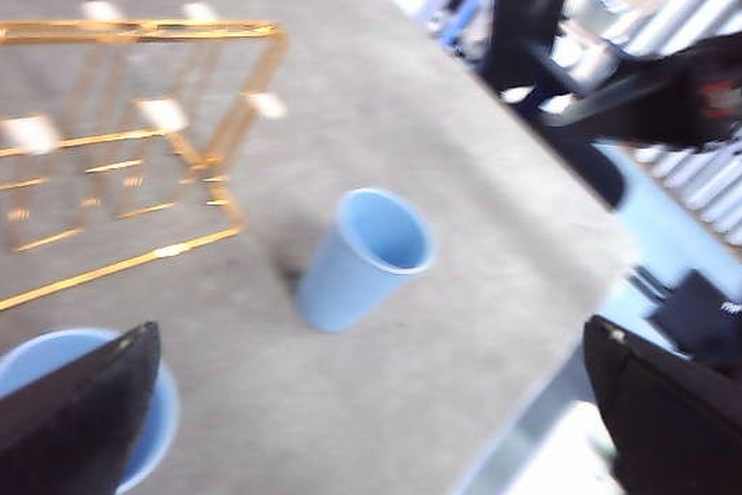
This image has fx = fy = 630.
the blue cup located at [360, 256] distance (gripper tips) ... 12in
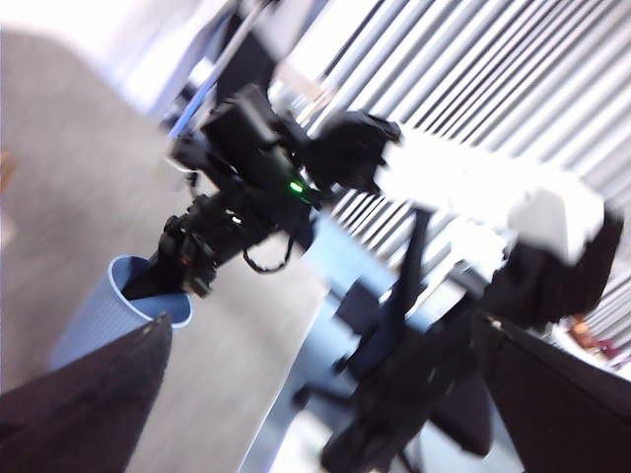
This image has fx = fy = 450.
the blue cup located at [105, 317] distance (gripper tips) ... 12in
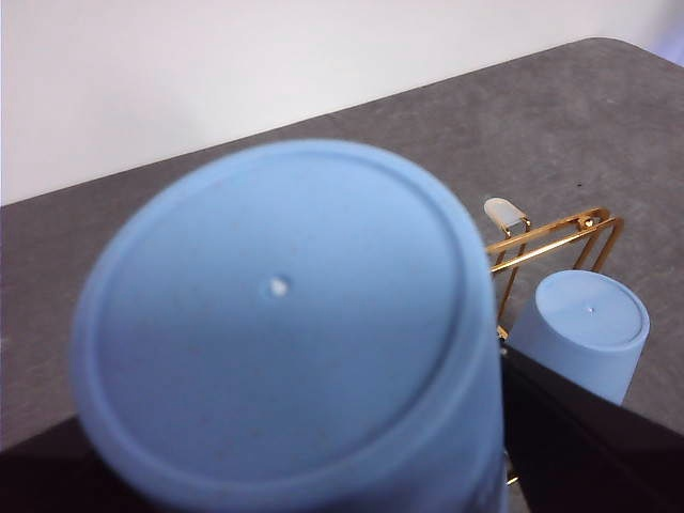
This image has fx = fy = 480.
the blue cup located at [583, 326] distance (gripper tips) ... 7in
